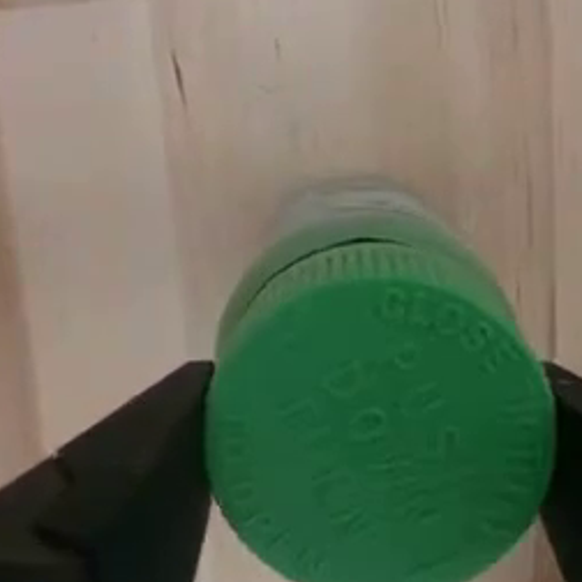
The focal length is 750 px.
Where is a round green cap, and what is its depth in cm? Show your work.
Position in the image: (382, 405)
Endpoints: (209, 421), (550, 421)
Size in pixels = 550 - 209 = 341 px
Actual size ≈ 4.0 cm
Depth = focal length · actual size / size in pixels = 750 · 4.0 / 341 = 8.8 cm
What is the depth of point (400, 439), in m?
0.087
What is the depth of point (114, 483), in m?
0.068
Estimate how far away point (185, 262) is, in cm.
18.4
